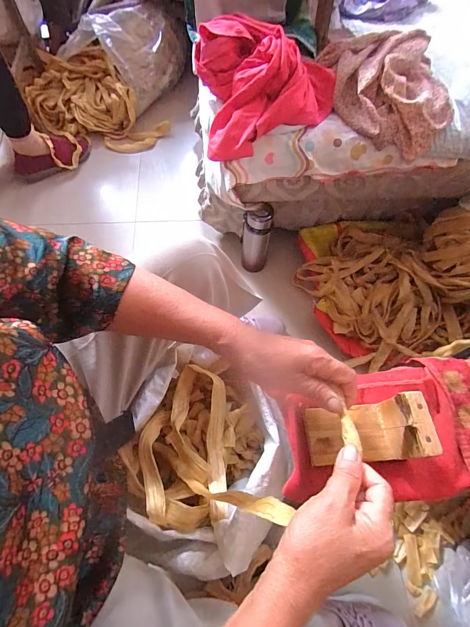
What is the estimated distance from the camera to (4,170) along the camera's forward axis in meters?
1.014

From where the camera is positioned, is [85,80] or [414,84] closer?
[414,84]

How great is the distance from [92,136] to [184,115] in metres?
0.342

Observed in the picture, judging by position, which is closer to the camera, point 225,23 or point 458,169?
point 225,23

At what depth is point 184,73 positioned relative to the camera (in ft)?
4.015

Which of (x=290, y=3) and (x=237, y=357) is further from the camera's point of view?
(x=290, y=3)

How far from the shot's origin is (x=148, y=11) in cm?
117.0

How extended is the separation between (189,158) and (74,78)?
0.504 metres

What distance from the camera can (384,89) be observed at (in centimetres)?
60.4

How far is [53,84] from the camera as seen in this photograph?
116.6cm

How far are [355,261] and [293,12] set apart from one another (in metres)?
0.572

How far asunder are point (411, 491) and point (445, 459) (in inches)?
2.12

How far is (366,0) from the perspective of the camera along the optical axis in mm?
841

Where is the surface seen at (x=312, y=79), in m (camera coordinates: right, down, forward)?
(0.155, -0.465, 0.645)

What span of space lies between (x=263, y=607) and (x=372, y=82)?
2.597 ft

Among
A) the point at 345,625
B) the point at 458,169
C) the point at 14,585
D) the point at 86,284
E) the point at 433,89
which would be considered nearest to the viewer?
the point at 14,585

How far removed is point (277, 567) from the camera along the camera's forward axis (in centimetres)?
23.5

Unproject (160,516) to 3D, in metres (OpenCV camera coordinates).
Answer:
(-0.098, 0.268, 0.429)

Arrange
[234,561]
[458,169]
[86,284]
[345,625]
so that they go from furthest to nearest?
[458,169], [345,625], [234,561], [86,284]

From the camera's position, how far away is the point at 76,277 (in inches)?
11.91

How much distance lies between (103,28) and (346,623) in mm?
1745

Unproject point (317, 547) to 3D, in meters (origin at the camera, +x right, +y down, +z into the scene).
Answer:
(0.059, 0.168, 0.232)

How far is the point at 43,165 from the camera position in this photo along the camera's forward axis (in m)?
1.054
